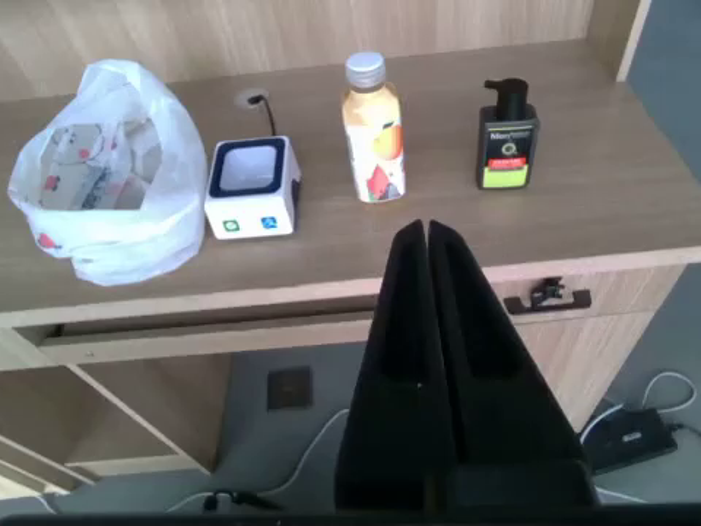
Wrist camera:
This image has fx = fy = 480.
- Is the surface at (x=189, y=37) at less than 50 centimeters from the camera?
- no
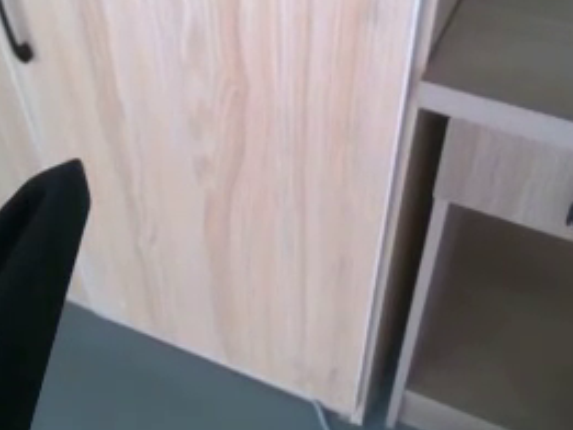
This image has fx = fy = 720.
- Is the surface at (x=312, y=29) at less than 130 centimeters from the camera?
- yes
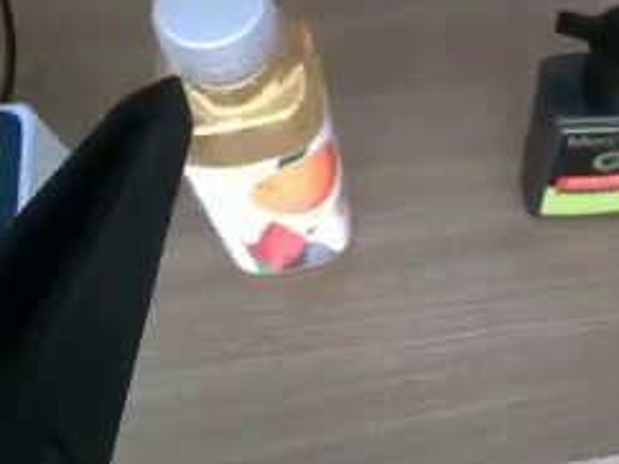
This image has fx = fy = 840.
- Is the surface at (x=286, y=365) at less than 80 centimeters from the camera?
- yes
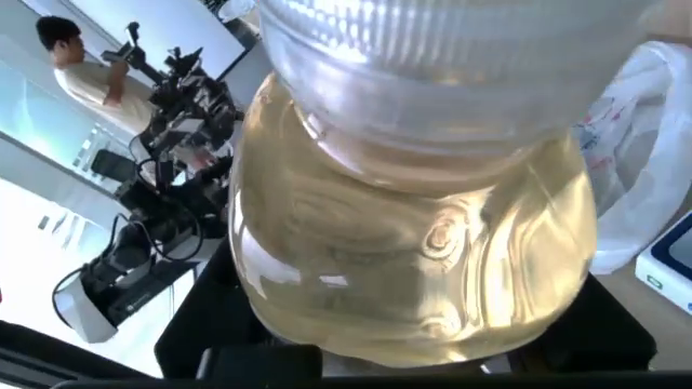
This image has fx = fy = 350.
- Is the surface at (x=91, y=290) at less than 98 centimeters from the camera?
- yes
